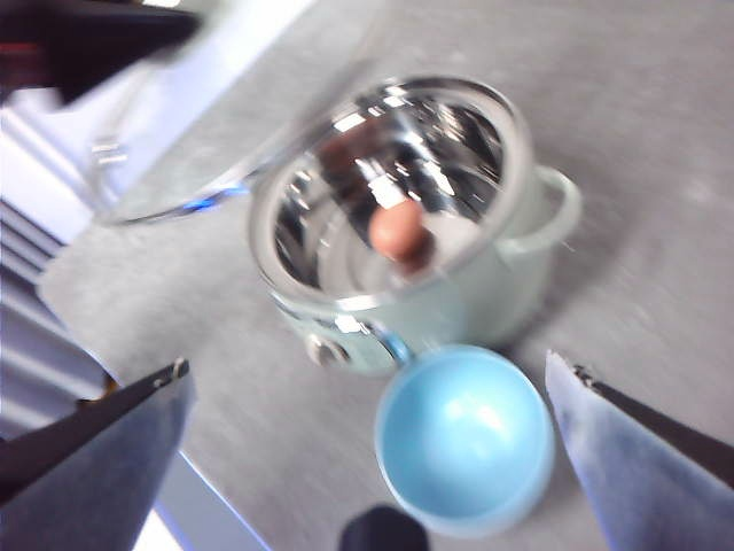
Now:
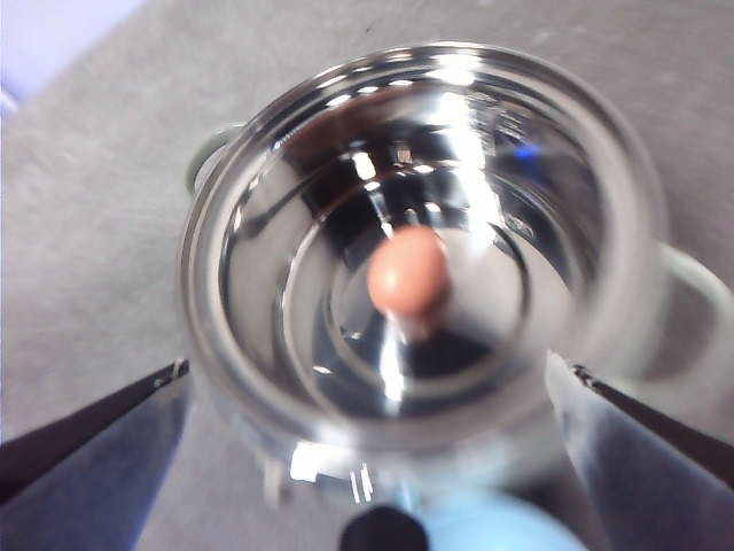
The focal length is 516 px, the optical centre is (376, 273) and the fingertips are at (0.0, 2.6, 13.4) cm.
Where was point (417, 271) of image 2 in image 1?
[402, 225]
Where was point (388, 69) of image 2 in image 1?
[365, 102]
